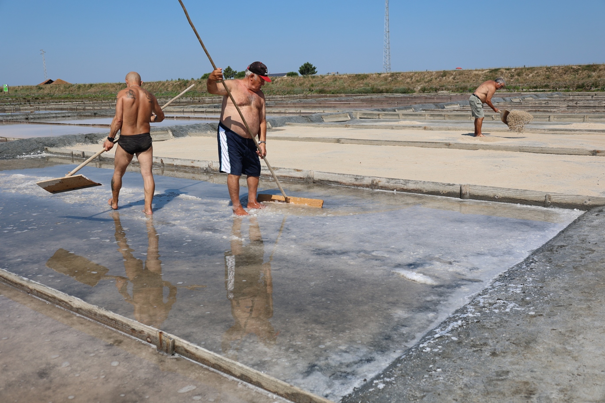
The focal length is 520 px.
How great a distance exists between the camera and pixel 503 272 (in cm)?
363

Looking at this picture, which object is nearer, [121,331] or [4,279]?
[121,331]

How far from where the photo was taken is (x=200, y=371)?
242 cm

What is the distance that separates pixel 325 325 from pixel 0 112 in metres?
27.3

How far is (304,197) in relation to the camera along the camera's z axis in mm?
6184

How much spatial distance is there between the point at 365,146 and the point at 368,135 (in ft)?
7.06

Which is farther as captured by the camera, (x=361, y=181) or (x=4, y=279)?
(x=361, y=181)

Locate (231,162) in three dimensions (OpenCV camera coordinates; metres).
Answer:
(-0.74, -0.40, 5.45)

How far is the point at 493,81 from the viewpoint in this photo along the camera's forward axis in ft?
36.8

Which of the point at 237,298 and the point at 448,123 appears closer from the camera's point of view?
the point at 237,298

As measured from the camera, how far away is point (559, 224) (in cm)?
482

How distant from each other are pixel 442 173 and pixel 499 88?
518 centimetres

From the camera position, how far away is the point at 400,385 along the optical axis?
2.24m

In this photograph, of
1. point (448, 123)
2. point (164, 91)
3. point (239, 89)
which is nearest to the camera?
point (239, 89)

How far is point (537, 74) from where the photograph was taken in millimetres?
49781

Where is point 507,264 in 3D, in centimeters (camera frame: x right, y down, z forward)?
(149, 46, 381)

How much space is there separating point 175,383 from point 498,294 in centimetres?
200

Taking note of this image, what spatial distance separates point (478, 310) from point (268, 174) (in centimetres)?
505

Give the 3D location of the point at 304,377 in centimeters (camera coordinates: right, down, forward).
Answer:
(1, 79, 234)

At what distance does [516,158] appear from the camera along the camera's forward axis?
854 cm

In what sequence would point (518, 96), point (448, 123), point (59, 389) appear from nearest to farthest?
point (59, 389) → point (448, 123) → point (518, 96)

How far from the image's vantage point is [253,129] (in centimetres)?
562

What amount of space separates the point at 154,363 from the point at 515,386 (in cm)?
163
